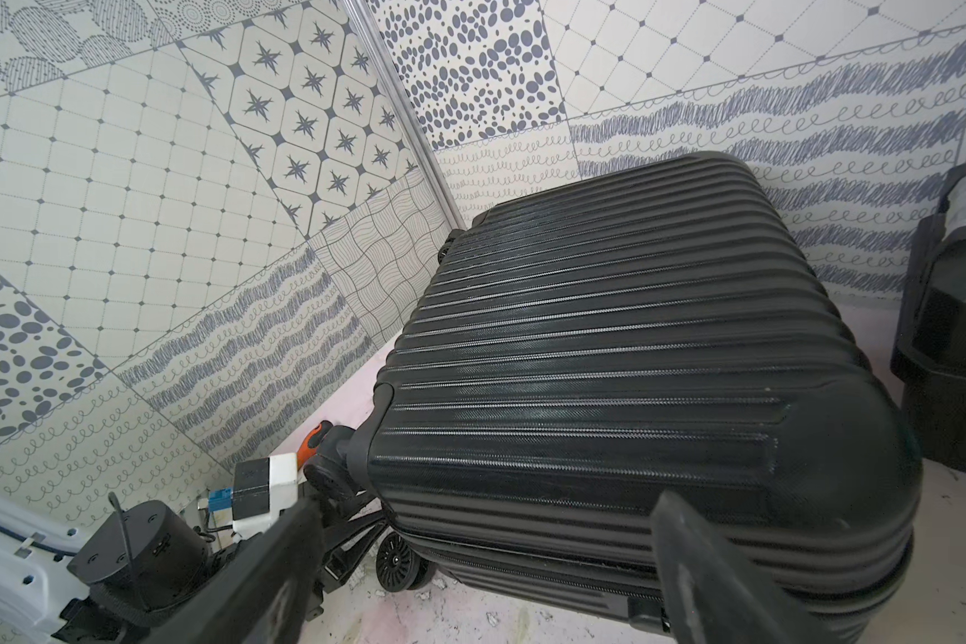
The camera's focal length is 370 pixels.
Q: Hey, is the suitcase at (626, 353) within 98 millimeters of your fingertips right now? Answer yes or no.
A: No.
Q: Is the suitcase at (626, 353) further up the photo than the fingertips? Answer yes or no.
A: Yes.
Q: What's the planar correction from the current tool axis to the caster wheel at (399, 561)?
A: 80 millimeters to the left, then 280 millimeters down.
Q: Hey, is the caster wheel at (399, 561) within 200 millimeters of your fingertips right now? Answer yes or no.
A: No.
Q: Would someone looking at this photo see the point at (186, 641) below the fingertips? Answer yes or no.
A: Yes.
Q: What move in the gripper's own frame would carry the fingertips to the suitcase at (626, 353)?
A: 93 millimeters to the right, then 49 millimeters down, then 145 millimeters forward.
